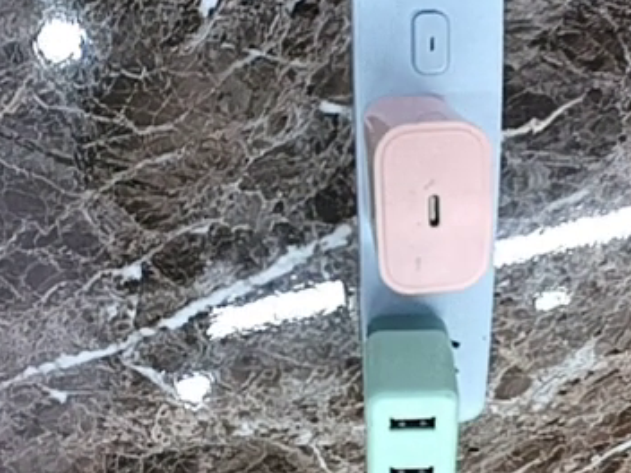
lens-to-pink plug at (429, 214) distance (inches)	6
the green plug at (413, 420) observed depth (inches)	6
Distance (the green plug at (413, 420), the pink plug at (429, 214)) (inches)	2
